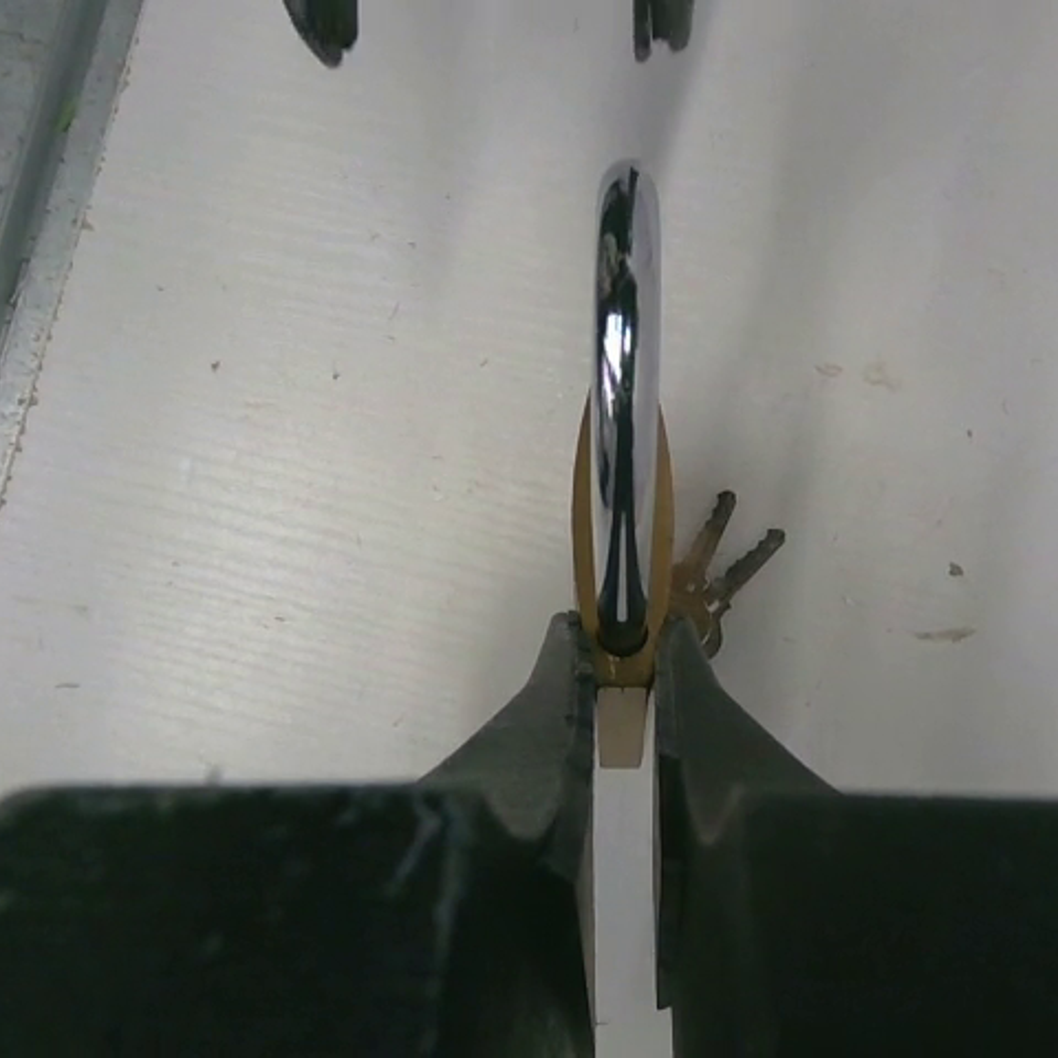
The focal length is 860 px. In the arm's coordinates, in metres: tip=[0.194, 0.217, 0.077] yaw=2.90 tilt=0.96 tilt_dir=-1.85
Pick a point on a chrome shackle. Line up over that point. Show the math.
Chrome shackle: at (620, 309)
Spot straight below the gripper: (616, 627)
Gap right in the picture: about -0.004 m
Gap up in the picture: about 0.041 m
Picture right, in the arm's axes = (cos(yaw), sin(yaw)) = (cos(2.90), sin(2.90)) = (-0.971, 0.239)
Picture up, in the arm's axes = (-sin(yaw), cos(yaw)) = (-0.239, -0.971)
Move = gap right * picture right + gap up * picture up = -0.004 * (-0.971, 0.239) + 0.041 * (-0.239, -0.971) = (-0.006, -0.041) m
Goal = tip + move = (0.194, 0.217) + (-0.006, -0.041) = (0.188, 0.176) m
Length of the move = sqrt((-0.006)^2 + (-0.041)^2) = 0.041 m
Already lined up (within 0.02 m)? 0.041 >= 0.02, so no
